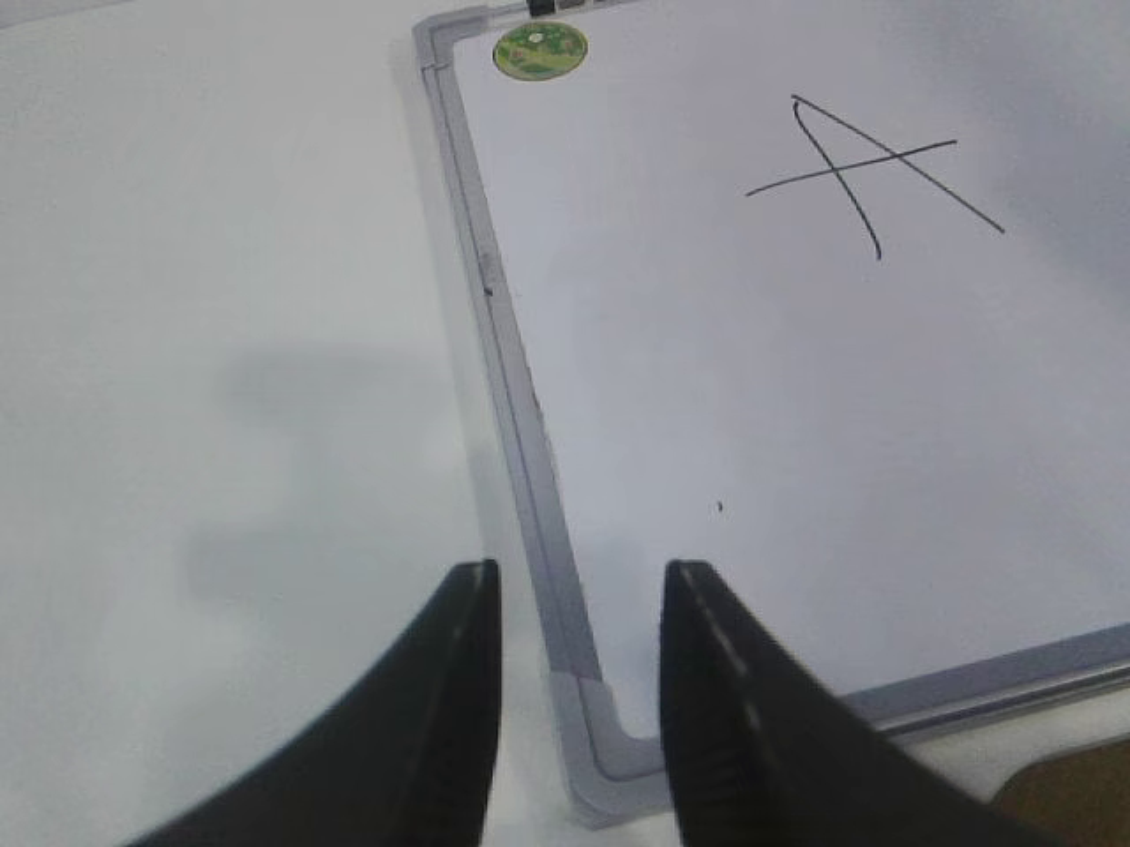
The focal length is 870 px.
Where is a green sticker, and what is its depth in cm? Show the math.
Position in the image: (535, 52)
Opposite edges: (495, 52), (587, 52)
Size in pixels = 587 - 495 = 92 px
Physical size ≈ 5.6 cm
Distance from the camera = focal length × physical size / size in pixels = 870 × 5.6 / 92 = 53.0 cm
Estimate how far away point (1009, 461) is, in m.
0.360
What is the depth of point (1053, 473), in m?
0.356
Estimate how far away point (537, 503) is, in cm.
36.4
